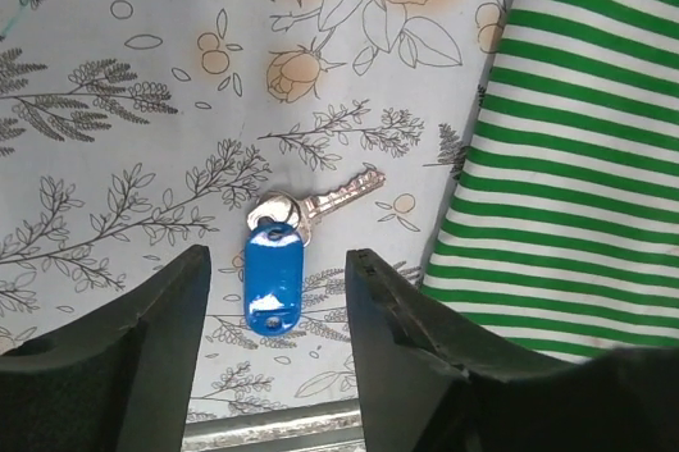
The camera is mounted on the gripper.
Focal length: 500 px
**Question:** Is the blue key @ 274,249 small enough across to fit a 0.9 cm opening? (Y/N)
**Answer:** N

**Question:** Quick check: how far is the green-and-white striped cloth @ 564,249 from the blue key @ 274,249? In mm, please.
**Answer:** The distance of the green-and-white striped cloth @ 564,249 from the blue key @ 274,249 is about 120 mm.

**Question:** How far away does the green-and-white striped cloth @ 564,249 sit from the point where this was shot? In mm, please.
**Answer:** In this image, the depth of the green-and-white striped cloth @ 564,249 is roughly 204 mm.

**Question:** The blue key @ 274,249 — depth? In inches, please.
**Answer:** The estimated depth of the blue key @ 274,249 from the camera is 7 in.

